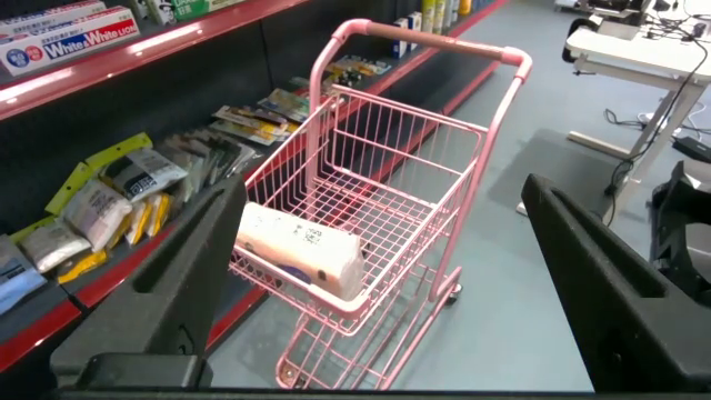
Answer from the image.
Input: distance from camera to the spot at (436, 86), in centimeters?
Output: 205.4 cm
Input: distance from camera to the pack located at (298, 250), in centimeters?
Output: 52.6 cm
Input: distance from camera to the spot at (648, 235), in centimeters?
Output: 150.3 cm
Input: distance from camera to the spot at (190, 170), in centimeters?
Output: 98.0 cm
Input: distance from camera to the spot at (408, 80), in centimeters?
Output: 193.4 cm
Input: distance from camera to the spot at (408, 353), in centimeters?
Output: 107.3 cm
